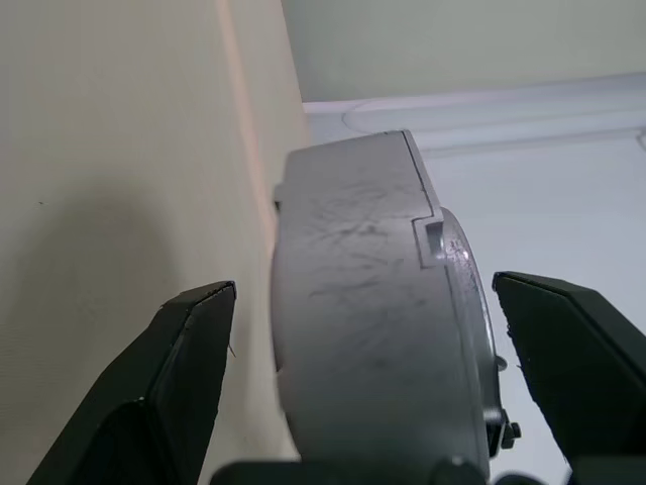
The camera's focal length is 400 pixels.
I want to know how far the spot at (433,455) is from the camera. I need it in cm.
6.5cm
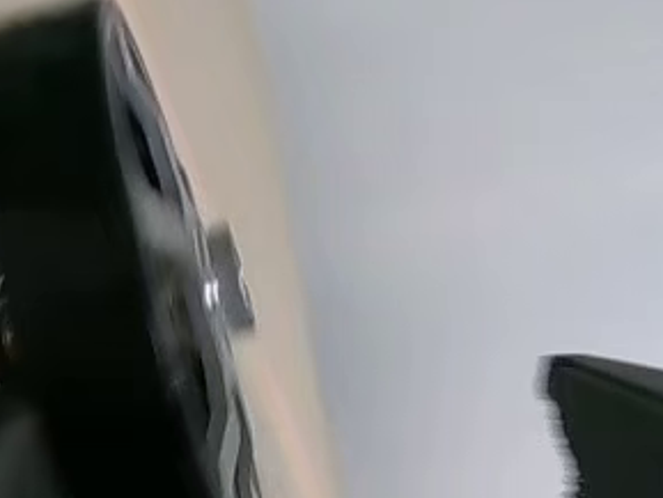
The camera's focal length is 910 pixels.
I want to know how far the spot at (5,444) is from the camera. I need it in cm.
8.4cm
